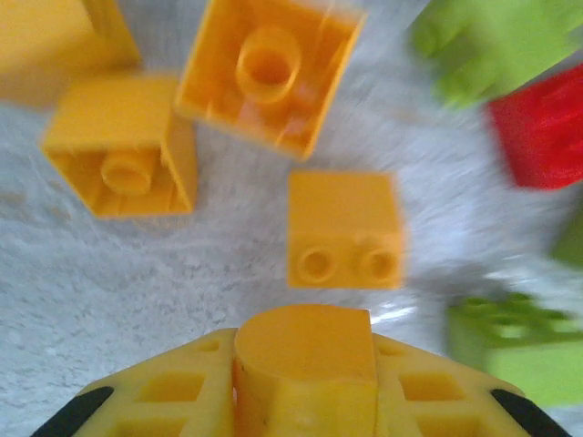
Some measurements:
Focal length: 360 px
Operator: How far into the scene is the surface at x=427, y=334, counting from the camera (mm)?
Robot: 130 millimetres
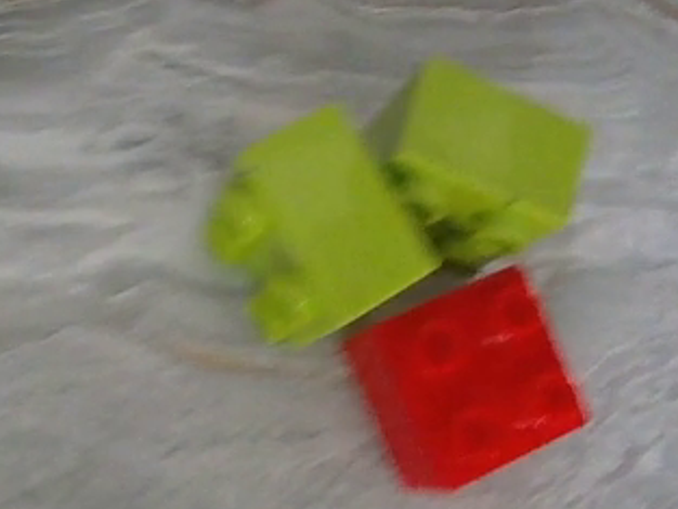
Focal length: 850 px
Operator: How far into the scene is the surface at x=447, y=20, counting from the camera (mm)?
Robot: 189 millimetres
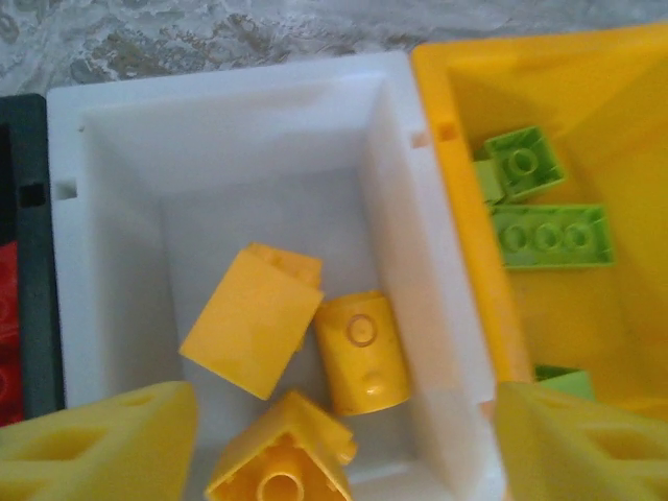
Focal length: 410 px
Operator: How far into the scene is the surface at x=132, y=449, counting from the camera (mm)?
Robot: 67 millimetres
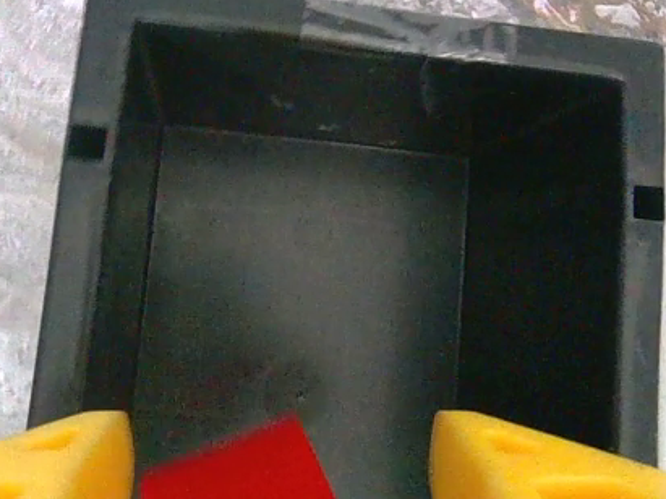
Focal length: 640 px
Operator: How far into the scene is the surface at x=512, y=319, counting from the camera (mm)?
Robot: 173 millimetres
